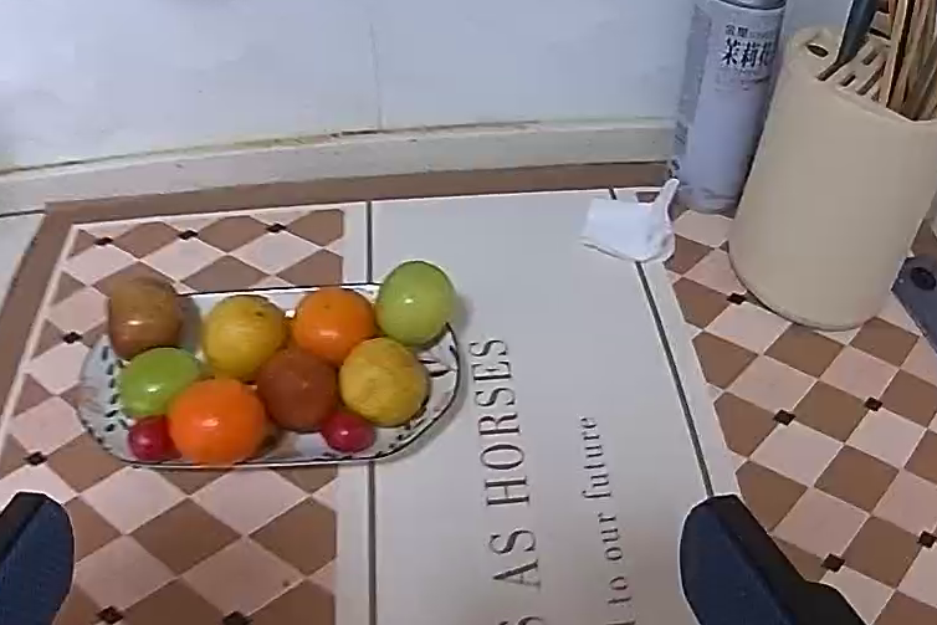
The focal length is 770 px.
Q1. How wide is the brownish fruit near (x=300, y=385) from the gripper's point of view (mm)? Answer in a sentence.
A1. The width across the brownish fruit near (x=300, y=385) works out to 54 millimetres.

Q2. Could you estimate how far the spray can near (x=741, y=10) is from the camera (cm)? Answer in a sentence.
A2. Along the camera's viewing axis, the spray can near (x=741, y=10) is 51.9 centimetres out.

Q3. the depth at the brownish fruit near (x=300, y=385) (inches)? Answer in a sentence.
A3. The range from the camera to the brownish fruit near (x=300, y=385) is 19.2 inches.

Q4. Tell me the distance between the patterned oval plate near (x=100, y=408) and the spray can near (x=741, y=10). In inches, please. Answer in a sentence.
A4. The vector from the patterned oval plate near (x=100, y=408) to the spray can near (x=741, y=10) has a length of 22.4 inches.

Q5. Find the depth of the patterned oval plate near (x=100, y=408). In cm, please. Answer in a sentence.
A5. Measured from the camera, the patterned oval plate near (x=100, y=408) is 52.9 centimetres away.

